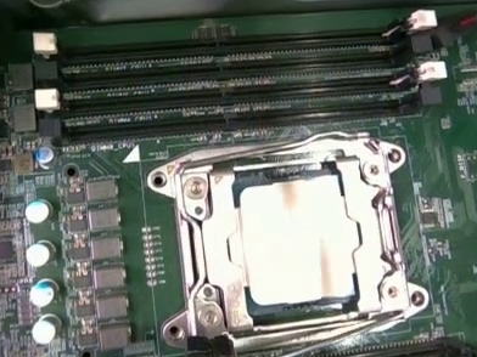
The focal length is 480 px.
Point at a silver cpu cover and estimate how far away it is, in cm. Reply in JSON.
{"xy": [291, 255], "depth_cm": 17.5}
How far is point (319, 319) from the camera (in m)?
0.17
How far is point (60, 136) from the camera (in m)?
0.16
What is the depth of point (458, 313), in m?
0.19
